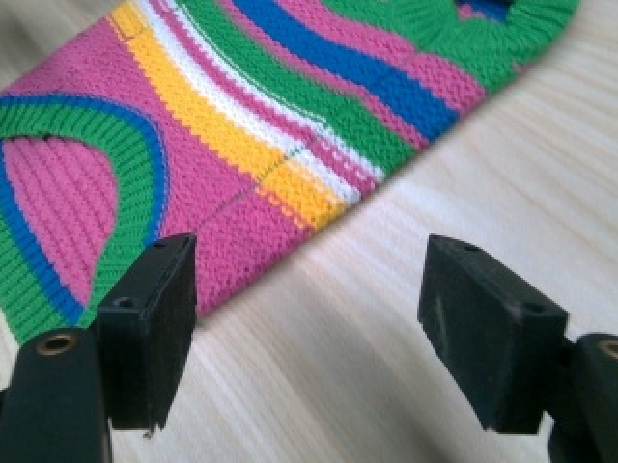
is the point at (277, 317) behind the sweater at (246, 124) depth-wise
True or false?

False

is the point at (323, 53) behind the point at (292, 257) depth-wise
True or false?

True

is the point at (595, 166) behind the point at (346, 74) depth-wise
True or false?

False

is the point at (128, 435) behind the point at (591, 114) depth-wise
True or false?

False

